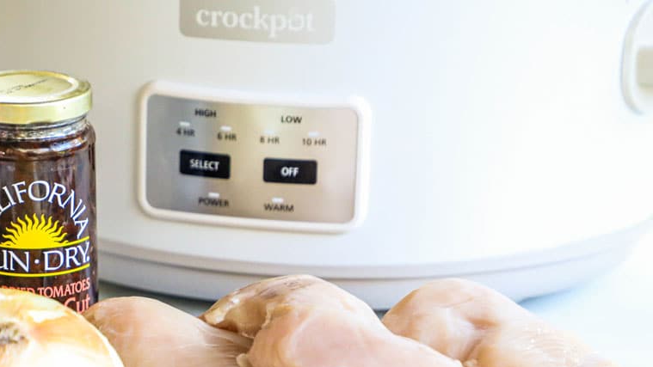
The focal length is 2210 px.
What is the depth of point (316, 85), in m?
1.033
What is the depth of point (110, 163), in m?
1.087
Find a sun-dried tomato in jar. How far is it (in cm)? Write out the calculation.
Pixel: (30, 185)
Endpoints: (18, 71), (43, 294)
Size in the image = √((43 - 18)² + (294 - 71)²) = 224 px
Physical size ≈ 10.1 cm
Distance from the camera = focal length · physical size / size in the image = 2210 · 10.1 / 224 = 99.6 cm
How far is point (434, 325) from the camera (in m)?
0.957
